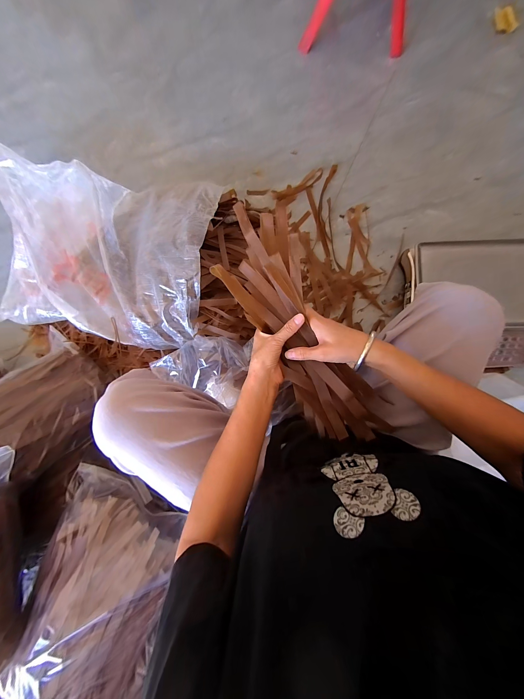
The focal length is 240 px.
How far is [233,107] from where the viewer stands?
2.974ft

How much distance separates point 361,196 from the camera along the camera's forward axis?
813mm

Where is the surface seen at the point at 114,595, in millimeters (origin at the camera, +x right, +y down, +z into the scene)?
(-308, 515, 507)

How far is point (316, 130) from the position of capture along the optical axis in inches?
34.75

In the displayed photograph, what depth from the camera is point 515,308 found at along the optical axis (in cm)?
62.4

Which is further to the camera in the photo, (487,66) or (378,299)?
(487,66)

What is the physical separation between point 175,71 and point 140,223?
0.68 metres

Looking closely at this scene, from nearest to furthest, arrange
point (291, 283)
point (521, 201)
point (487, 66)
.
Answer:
point (291, 283) < point (521, 201) < point (487, 66)

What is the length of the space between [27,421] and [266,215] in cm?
73.5

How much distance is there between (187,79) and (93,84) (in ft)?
2.73

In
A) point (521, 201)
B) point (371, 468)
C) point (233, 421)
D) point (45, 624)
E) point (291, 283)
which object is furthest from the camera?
point (521, 201)

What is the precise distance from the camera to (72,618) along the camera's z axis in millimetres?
484

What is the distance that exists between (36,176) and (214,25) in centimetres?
86.2

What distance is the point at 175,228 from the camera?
2.030 ft

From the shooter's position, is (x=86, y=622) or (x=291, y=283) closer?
(x=291, y=283)

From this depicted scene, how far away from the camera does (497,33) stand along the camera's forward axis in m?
0.86

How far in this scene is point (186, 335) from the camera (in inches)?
26.50

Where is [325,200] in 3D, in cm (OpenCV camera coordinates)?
(21.5, -50.5, 82.0)

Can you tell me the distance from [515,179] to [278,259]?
38.03 inches

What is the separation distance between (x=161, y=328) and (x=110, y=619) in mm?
633

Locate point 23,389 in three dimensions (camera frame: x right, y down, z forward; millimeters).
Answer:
(-631, 106, 640)

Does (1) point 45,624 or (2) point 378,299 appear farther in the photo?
(2) point 378,299

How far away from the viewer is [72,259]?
2.398 feet
